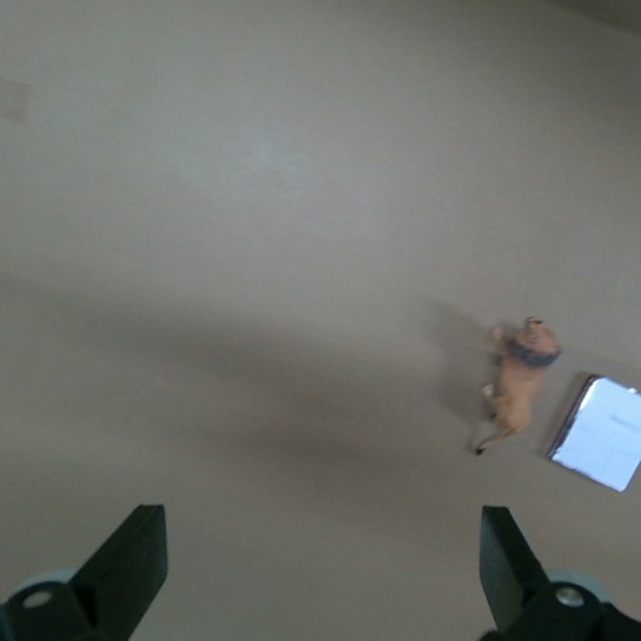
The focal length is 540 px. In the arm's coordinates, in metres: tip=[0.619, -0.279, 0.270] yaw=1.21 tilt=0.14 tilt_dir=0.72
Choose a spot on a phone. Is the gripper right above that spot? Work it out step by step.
Phone: pixel (609, 433)
Spot straight below the gripper: (304, 341)
Error right in the image ~ 0.264 m
Error up in the image ~ -0.090 m
Image right, in the arm's axes = (cos(yaw), sin(yaw)) = (cos(1.21), sin(1.21)) = (0.353, 0.936)
Image up, in the arm's axes = (-sin(yaw), cos(yaw)) = (-0.936, 0.353)
Move = error right * image right + error up * image up = 0.264 * (0.353, 0.936) + (-0.090) * (-0.936, 0.353) = (0.177, 0.215) m
Goal = tip + move = (0.619, -0.279) + (0.177, 0.215) = (0.796, -0.064) m
Distance to move = sqrt(0.177**2 + 0.215**2) = 0.278 m
Lined up (within 0.02 m)? 0.278 >= 0.02, so no
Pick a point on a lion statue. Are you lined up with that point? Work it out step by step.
Lion statue: pixel (519, 379)
Spot straight below the gripper: (304, 341)
Error right in the image ~ 0.163 m
Error up in the image ~ -0.027 m
Image right, in the arm's axes = (cos(yaw), sin(yaw)) = (cos(1.21), sin(1.21)) = (0.353, 0.936)
Image up, in the arm's axes = (-sin(yaw), cos(yaw)) = (-0.936, 0.353)
Move = error right * image right + error up * image up = 0.163 * (0.353, 0.936) + (-0.027) * (-0.936, 0.353) = (0.083, 0.143) m
Goal = tip + move = (0.619, -0.279) + (0.083, 0.143) = (0.702, -0.136) m
Distance to move = sqrt(0.083**2 + 0.143**2) = 0.165 m
Lined up (within 0.02 m)? 0.165 >= 0.02, so no
